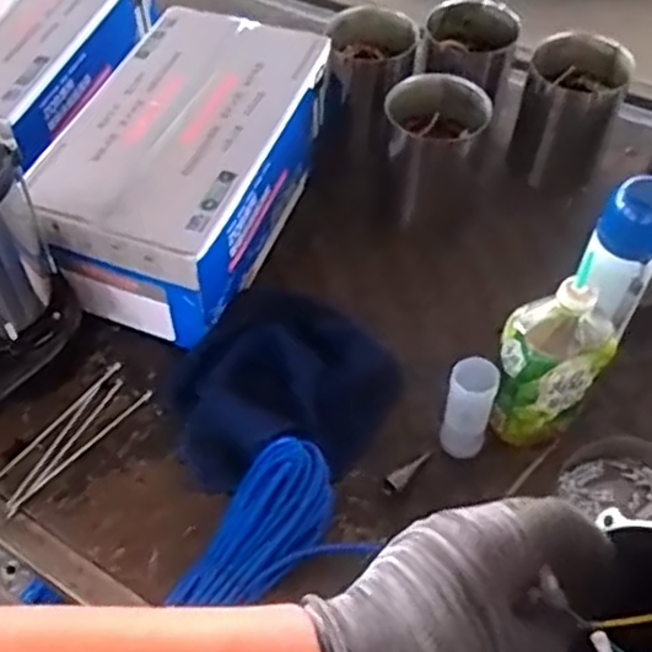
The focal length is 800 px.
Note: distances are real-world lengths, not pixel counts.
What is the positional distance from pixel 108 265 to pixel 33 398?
7.06 inches

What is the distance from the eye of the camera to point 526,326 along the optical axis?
0.766 m

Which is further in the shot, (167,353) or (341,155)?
(341,155)

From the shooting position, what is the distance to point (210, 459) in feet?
2.745

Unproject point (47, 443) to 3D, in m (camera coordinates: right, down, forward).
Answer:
(-0.301, 0.128, 0.840)

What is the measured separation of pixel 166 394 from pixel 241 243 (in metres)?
0.189

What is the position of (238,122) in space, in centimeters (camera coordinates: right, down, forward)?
(-10.1, -23.3, 90.7)

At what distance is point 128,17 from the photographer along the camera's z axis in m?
1.114

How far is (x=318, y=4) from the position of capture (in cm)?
139.6

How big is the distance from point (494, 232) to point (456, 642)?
81.5 cm

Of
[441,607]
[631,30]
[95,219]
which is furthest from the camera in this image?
[631,30]

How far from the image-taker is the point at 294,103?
0.936m

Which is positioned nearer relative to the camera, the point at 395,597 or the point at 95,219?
the point at 395,597

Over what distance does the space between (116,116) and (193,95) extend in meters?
0.095

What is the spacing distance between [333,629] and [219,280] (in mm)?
546

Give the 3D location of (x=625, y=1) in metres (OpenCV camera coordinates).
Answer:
(0.905, -0.989, 2.534)

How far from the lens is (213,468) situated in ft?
2.728

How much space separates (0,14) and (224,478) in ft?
2.331

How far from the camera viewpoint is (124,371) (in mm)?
900

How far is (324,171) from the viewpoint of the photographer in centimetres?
112.8

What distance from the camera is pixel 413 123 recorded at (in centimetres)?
103.9

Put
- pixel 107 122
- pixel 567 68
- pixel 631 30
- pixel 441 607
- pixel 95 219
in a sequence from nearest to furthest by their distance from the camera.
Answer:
pixel 441 607, pixel 95 219, pixel 107 122, pixel 567 68, pixel 631 30
